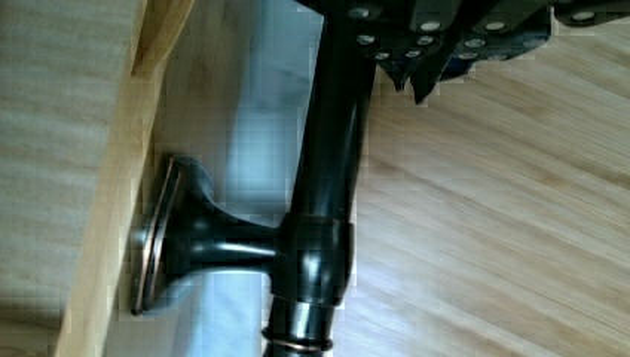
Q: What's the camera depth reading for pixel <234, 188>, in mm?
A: 251 millimeters
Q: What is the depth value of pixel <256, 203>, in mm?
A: 249 millimeters
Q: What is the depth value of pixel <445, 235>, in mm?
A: 231 millimeters
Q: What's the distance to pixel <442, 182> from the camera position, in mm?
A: 234 millimeters
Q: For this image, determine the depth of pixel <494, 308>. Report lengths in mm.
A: 225 millimeters
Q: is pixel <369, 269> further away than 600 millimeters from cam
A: Nope
